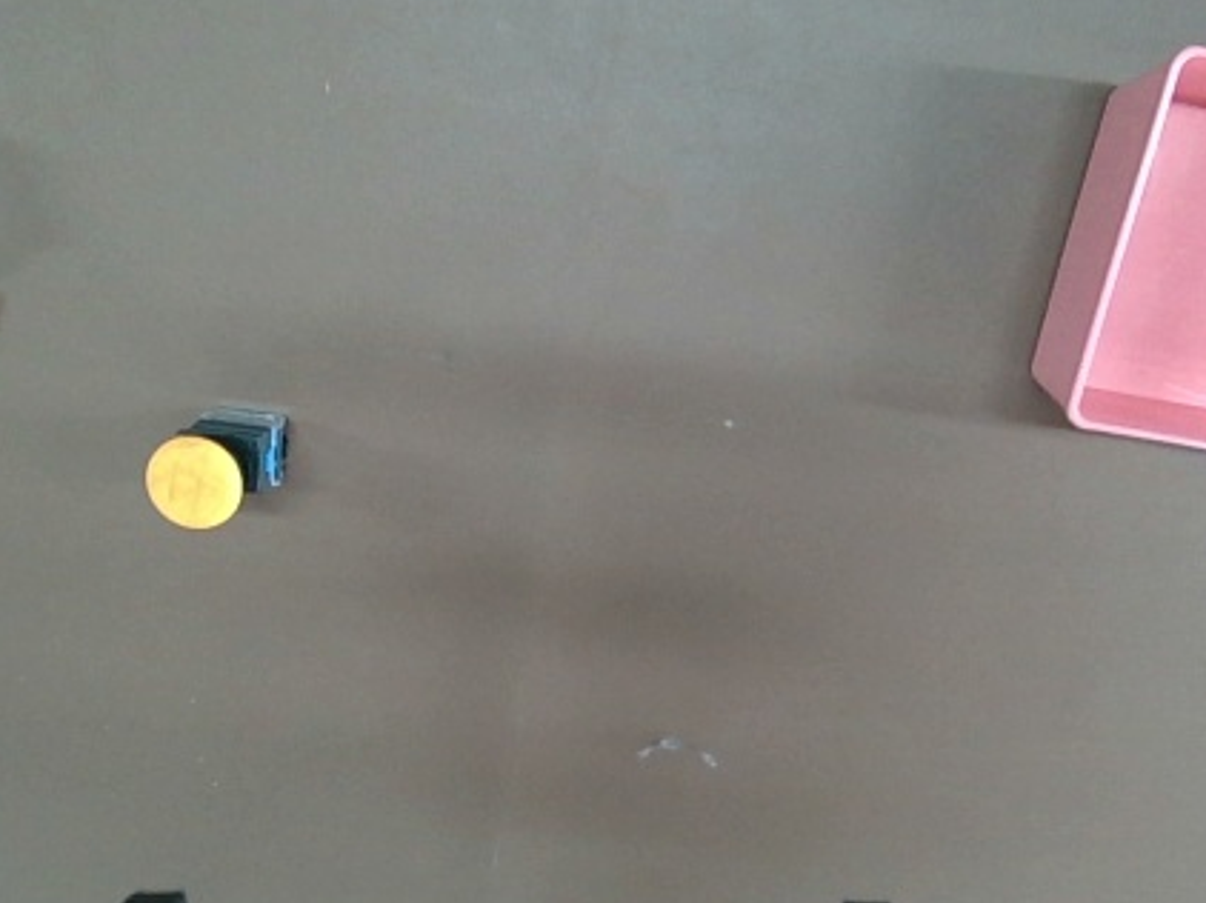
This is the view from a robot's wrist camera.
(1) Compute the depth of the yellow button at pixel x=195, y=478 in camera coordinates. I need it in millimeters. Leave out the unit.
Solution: 450
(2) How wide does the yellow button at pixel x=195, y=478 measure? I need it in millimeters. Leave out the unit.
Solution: 39
